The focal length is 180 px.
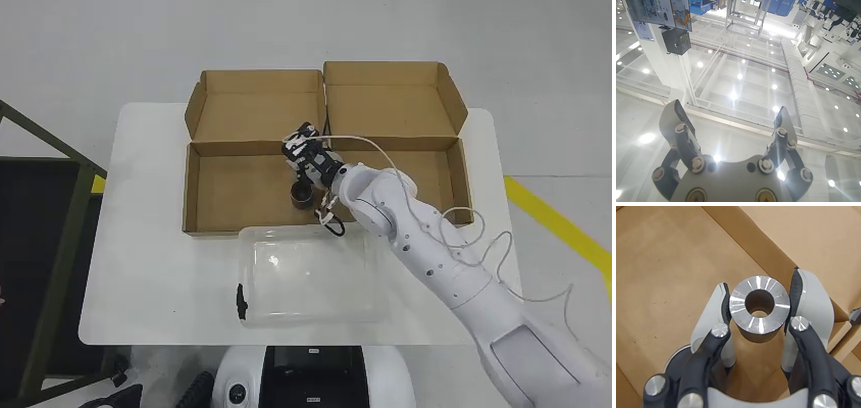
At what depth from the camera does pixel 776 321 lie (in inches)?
4.19

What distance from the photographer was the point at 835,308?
0.155 m

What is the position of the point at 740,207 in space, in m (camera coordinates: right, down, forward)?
(0.000, -0.102, 0.175)

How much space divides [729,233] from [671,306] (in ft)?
0.388

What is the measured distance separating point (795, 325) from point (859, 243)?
7.75 inches

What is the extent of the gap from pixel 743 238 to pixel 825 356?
0.583 feet

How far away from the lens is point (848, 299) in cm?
15.4

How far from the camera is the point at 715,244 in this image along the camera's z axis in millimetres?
241

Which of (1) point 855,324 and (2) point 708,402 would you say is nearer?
(2) point 708,402

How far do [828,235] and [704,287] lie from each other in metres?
0.165

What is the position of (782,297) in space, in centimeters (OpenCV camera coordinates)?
(2.6, -0.6, 11.1)

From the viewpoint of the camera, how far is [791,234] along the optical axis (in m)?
0.174

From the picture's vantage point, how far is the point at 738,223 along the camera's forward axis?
19.7 centimetres

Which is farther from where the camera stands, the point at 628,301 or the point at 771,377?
the point at 628,301

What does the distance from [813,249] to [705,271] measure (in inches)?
5.33

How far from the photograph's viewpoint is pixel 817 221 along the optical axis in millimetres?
202

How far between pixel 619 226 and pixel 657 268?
0.090 metres

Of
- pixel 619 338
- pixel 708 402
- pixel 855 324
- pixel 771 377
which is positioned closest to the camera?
pixel 708 402

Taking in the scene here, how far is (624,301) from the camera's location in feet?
0.783

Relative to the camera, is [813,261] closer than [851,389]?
No

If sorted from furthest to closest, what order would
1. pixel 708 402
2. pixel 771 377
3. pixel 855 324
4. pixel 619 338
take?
1. pixel 619 338
2. pixel 771 377
3. pixel 855 324
4. pixel 708 402

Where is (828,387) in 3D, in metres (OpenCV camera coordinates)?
(0.031, 0.029, 0.064)

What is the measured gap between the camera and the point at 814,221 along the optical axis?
0.199m
